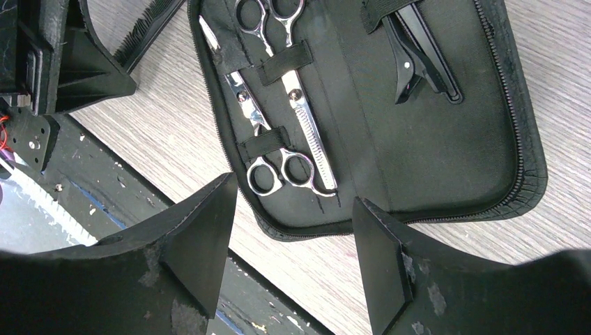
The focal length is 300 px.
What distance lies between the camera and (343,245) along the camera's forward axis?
0.23 metres

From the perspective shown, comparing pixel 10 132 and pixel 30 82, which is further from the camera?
pixel 10 132

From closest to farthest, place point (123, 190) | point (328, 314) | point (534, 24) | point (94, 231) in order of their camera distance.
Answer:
point (534, 24) → point (328, 314) → point (123, 190) → point (94, 231)

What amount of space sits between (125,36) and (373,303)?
0.29 metres

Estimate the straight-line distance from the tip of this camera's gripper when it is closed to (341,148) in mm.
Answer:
77

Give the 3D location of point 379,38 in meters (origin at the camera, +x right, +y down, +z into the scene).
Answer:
(0.049, -0.077, 0.179)

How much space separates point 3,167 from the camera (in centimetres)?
37.8

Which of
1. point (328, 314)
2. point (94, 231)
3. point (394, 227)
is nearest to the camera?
point (394, 227)

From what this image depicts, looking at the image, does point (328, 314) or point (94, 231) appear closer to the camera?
point (328, 314)

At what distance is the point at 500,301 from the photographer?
4.6cm

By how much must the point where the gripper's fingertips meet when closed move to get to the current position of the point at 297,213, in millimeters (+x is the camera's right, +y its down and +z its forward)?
(4, 18, 85)

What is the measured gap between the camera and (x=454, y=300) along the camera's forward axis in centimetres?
5.5

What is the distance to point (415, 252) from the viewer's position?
0.08 meters

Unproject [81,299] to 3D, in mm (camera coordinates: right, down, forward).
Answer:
(-36, 22, 50)

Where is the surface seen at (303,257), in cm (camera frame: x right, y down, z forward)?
(0.5, 7.4, 24.9)

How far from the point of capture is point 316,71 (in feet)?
0.68

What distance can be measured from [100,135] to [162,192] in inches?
3.62

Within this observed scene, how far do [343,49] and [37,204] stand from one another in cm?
40.9

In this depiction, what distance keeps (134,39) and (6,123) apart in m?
0.22

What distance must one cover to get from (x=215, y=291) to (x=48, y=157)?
13.33 inches

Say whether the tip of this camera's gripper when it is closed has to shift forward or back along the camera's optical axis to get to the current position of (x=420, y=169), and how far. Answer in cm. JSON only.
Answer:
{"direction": "forward", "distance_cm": 3.5}

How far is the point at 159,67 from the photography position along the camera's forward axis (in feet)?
0.86

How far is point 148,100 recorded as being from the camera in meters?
0.27

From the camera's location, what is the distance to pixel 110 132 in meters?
0.30

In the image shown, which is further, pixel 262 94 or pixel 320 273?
pixel 320 273

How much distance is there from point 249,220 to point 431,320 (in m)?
0.21

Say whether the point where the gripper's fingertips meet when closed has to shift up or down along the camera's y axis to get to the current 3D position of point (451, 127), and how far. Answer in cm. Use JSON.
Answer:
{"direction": "up", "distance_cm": 3.9}
